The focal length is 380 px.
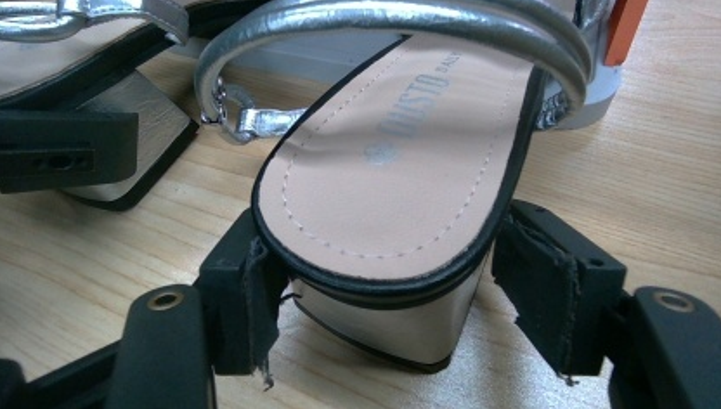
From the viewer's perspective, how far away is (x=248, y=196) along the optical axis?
0.477 ft

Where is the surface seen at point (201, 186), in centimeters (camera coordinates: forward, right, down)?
(15.1, -6.4, -0.7)

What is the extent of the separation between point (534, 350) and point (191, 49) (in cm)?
21.2

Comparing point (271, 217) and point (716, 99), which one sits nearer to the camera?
point (271, 217)

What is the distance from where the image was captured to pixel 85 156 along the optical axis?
0.118 meters

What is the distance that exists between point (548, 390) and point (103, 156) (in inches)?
5.89

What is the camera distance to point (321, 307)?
3.90 inches

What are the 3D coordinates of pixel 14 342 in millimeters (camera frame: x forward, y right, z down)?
(120, -110, 44)

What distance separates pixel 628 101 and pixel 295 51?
15.1cm

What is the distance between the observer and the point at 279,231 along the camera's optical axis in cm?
6.8

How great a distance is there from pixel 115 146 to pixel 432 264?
0.113 m

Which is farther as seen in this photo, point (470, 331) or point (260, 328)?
point (470, 331)

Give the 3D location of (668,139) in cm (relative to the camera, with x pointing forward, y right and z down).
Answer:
(14.3, 11.8, -2.5)

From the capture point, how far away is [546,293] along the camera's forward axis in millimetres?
71

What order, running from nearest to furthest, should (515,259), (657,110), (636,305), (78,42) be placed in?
(636,305) → (515,259) → (78,42) → (657,110)

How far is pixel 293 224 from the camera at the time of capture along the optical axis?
69 mm

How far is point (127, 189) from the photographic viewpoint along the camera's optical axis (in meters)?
0.144

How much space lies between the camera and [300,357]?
0.109 metres

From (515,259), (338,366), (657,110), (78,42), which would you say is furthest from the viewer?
(657,110)

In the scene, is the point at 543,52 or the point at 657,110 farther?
the point at 657,110

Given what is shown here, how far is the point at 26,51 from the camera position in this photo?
12.4cm

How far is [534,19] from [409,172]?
0.037 metres

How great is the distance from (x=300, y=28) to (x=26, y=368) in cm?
13.1
